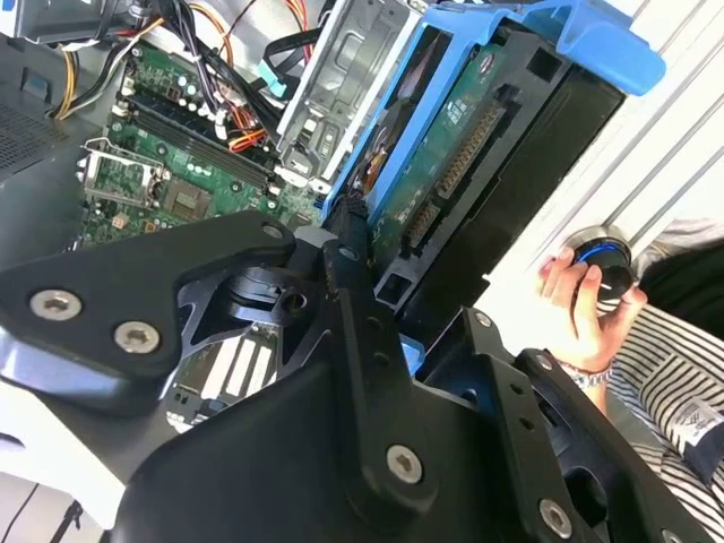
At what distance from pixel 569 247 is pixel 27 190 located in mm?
500

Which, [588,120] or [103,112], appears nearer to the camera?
[588,120]

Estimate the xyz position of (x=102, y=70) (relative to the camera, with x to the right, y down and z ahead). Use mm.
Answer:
(-228, -176, 394)

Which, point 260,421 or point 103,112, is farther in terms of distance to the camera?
point 103,112

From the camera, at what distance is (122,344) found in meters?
0.06

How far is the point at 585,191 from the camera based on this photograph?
1.486 feet

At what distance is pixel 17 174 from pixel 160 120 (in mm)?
118

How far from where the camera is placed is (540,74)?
3.99 inches

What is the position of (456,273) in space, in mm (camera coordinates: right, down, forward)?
(27, 1, 125)

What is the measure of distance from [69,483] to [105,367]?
0.02 meters

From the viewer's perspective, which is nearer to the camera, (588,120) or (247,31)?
(588,120)

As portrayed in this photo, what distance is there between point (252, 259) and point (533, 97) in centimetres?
7.4

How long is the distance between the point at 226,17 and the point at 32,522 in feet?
4.67

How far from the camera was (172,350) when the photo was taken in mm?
67

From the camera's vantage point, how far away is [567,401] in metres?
0.10

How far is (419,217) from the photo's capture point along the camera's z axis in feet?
0.42

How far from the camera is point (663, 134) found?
421 mm

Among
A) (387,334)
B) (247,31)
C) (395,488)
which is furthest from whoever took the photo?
(247,31)

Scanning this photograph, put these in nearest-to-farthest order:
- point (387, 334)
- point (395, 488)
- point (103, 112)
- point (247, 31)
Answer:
point (395, 488) < point (387, 334) < point (247, 31) < point (103, 112)

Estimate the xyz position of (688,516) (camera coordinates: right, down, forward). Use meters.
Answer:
(0.061, 0.046, 0.083)

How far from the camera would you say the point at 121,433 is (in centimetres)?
6.2

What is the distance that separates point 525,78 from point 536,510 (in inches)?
3.53

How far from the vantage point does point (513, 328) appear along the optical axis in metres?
0.54
